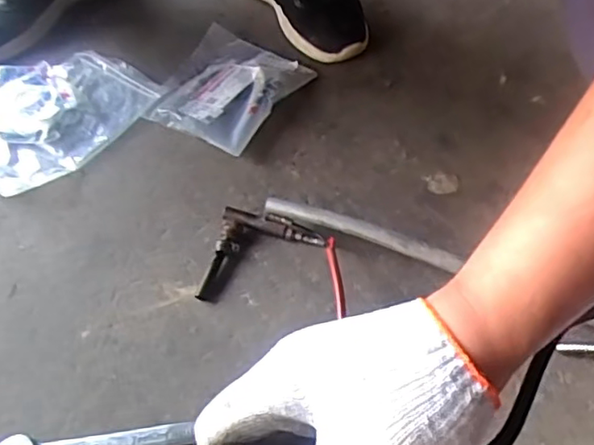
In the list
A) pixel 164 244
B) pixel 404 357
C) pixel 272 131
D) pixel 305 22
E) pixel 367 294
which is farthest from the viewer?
pixel 305 22

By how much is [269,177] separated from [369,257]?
15.1 centimetres

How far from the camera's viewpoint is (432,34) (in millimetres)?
797

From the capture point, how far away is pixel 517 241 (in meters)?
0.266

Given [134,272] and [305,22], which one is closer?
[134,272]

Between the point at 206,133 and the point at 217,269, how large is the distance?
17.7cm

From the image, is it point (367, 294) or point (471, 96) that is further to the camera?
point (471, 96)

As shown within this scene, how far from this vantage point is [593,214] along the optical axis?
0.258 meters

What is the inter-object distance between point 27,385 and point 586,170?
1.662 ft

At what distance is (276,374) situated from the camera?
277mm

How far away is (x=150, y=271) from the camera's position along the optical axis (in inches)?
24.22

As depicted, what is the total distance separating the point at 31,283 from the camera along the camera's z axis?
0.620m

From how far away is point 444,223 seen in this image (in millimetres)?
608

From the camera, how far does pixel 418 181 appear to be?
0.647 metres

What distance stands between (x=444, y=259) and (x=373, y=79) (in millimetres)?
299

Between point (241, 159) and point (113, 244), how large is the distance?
0.546 feet

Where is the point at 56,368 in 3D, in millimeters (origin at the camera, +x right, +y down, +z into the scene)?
(-224, 136, 564)

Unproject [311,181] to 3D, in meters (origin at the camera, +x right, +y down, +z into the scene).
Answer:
(0.016, -0.045, 0.657)

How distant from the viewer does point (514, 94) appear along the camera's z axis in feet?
2.343

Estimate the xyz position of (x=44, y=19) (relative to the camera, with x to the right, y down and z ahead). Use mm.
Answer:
(-358, -288, 866)

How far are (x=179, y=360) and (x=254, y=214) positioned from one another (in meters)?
0.171

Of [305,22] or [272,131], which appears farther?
[305,22]

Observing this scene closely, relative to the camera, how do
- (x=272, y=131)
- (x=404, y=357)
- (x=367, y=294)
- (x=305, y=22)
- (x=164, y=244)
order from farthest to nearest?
(x=305, y=22) > (x=272, y=131) > (x=164, y=244) > (x=367, y=294) > (x=404, y=357)
